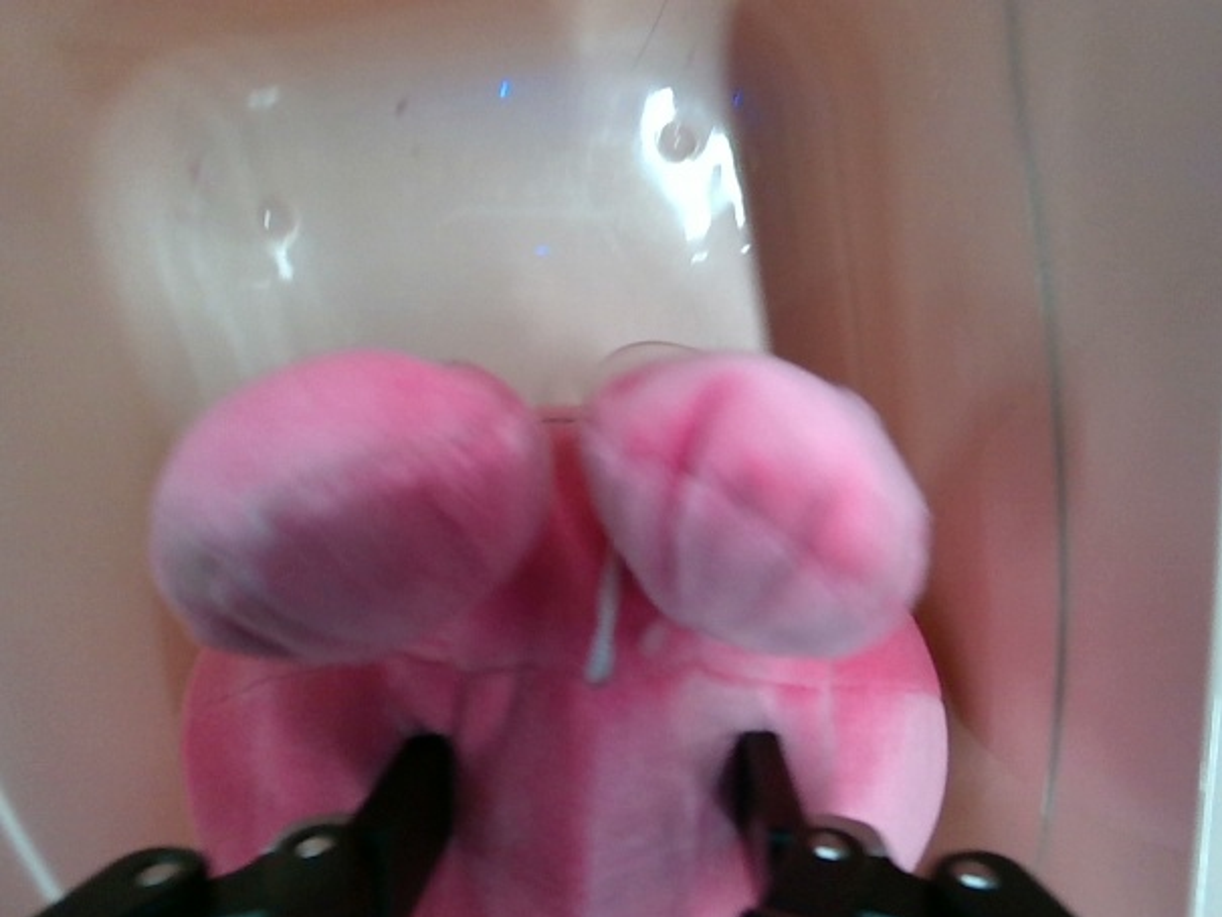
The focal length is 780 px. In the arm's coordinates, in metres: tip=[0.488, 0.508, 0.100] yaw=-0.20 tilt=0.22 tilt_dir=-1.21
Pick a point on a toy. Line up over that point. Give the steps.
Toy: pixel (606, 689)
Where the gripper would land: (600, 772)
Offset right in the picture: about 0.002 m
Offset up in the picture: about 0.023 m
Picture right, in the arm's axes = (cos(yaw), sin(yaw)) = (cos(-0.20), sin(-0.20)) = (0.980, -0.199)
Picture up, in the arm's axes = (-sin(yaw), cos(yaw)) = (0.199, 0.980)
Move = offset right * picture right + offset up * picture up = 0.002 * (0.980, -0.199) + 0.023 * (0.199, 0.980) = (0.007, 0.022) m
Target = tip + move = (0.488, 0.508) + (0.007, 0.022) = (0.495, 0.530) m
Distance to move = sqrt(0.007^2 + 0.022^2) = 0.023 m
Lined up before moving (within 0.02 m)? 0.023 >= 0.02, so no
